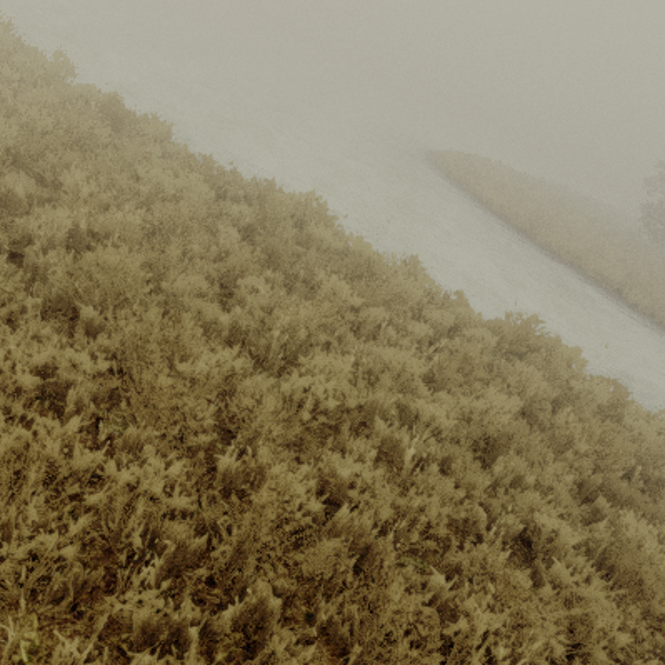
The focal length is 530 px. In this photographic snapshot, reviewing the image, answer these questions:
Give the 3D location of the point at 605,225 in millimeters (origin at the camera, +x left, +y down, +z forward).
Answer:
(-15106, -5970, 28720)

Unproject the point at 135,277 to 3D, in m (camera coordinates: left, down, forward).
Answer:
(1.89, -0.55, 5.17)

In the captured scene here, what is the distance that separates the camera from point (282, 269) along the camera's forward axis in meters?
7.32

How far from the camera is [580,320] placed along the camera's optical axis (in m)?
13.1

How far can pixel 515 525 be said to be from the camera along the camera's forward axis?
4853mm

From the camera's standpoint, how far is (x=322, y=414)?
532 cm

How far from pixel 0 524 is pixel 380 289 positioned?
5616mm

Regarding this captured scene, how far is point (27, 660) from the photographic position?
9.17 ft

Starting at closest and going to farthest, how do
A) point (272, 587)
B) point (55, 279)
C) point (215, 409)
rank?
point (272, 587), point (215, 409), point (55, 279)

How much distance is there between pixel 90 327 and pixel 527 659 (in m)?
4.16

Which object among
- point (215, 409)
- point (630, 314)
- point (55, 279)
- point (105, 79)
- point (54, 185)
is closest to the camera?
point (215, 409)

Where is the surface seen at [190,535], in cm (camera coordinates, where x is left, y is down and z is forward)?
(85, 121, 333)

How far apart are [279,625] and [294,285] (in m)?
4.50

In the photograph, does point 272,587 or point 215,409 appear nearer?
point 272,587

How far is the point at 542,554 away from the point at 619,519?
1326mm

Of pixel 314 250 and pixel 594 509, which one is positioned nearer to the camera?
pixel 594 509

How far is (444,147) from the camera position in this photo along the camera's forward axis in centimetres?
3192

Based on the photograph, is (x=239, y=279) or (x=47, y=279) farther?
(x=239, y=279)

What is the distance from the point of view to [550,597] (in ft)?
13.9

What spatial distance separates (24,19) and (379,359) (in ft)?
50.3

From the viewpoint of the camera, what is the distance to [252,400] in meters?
4.34

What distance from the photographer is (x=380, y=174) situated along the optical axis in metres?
17.4

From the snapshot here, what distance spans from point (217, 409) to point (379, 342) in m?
2.80
